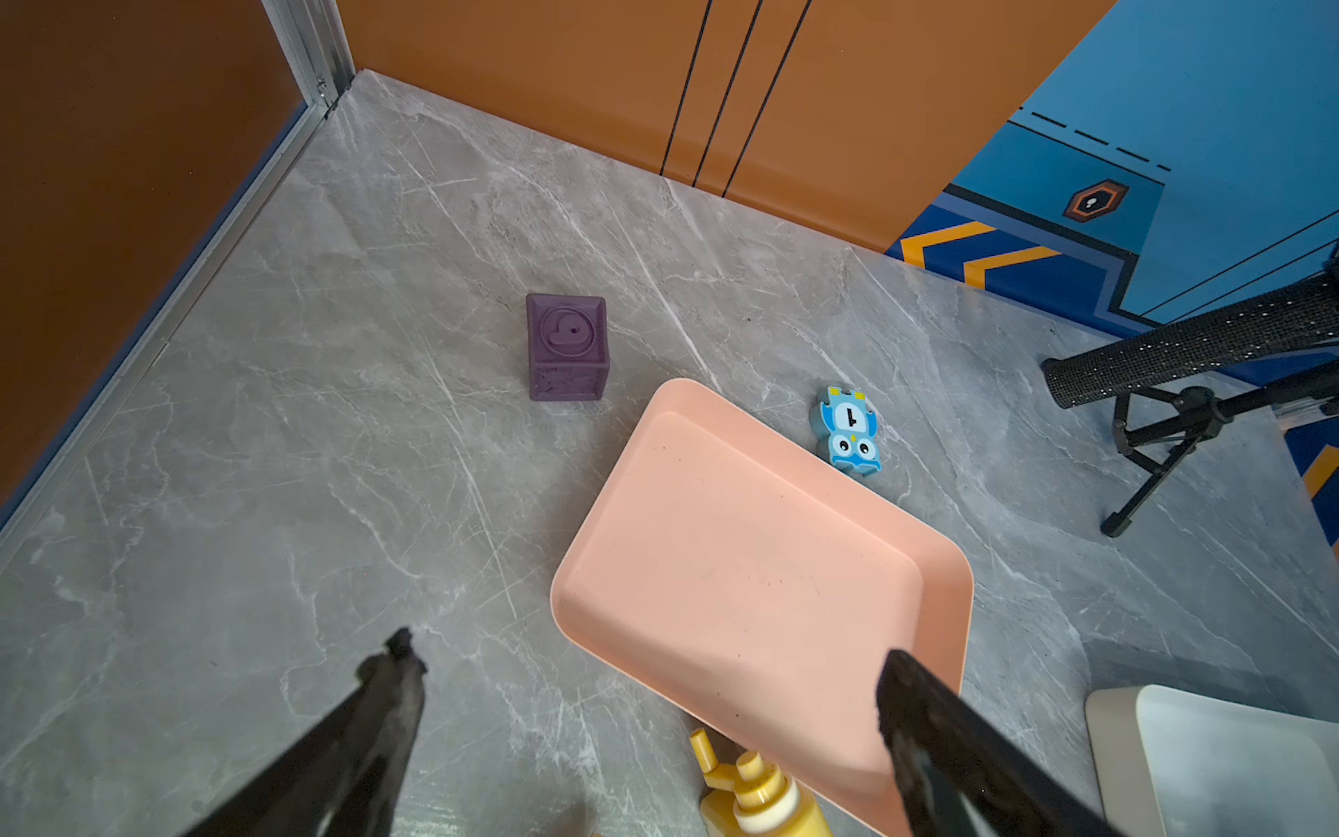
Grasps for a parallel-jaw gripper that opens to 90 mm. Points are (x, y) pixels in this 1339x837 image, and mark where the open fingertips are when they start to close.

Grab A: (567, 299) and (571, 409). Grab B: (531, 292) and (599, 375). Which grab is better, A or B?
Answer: A

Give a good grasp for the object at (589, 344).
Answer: [[513, 353], [616, 355]]

